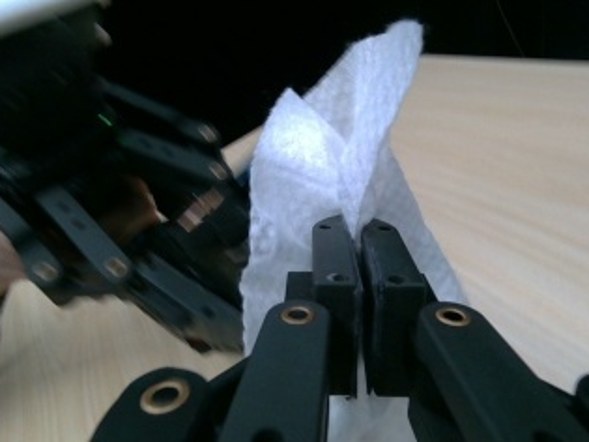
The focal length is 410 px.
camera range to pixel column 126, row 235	7.7 inches
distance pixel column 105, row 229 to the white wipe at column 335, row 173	4.7 inches
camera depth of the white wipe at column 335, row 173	5.0 inches
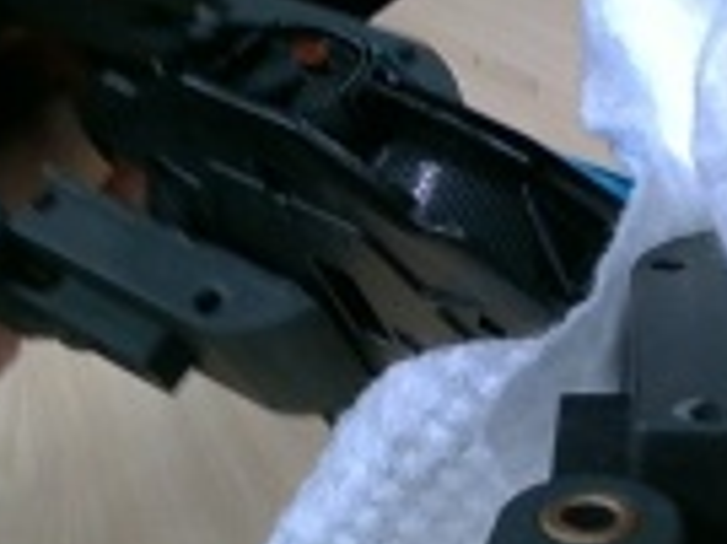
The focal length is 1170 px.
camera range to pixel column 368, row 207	5.7 inches
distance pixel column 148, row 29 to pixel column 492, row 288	2.8 inches
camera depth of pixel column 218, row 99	6.3 inches
